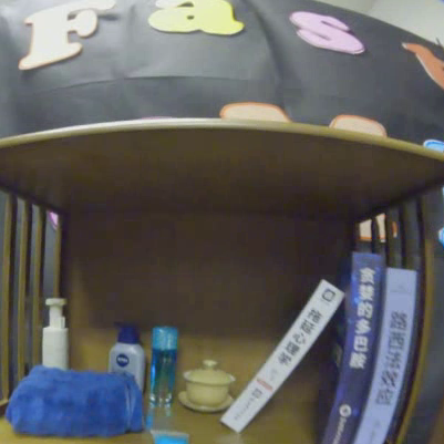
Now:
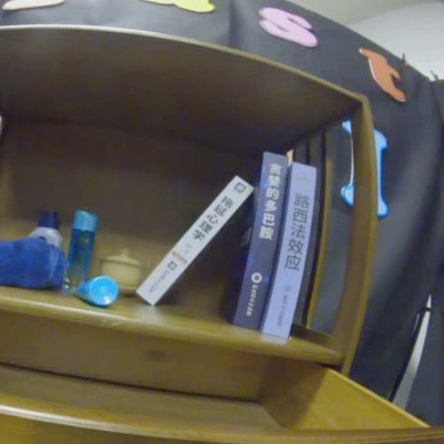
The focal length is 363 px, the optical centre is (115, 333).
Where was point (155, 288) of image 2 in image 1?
[240, 416]
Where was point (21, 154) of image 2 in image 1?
[87, 255]
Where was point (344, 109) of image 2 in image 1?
[441, 175]
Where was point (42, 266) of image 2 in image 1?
[119, 416]
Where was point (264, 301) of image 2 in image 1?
[351, 435]
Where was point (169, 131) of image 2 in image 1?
[242, 208]
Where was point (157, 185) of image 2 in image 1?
[240, 273]
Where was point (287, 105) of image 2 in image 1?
[369, 175]
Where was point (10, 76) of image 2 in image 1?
[44, 183]
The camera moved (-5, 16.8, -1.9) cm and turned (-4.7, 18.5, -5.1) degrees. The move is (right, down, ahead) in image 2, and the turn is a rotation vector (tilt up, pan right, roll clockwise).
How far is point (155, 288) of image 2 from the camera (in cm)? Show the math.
In image 1: (240, 416)
Lens distortion: too large to triangulate
Depth by eye ≈ 50.5 cm
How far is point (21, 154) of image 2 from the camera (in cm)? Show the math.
In image 1: (87, 255)
Lens distortion: too large to triangulate
Depth by eye ≈ 61.5 cm
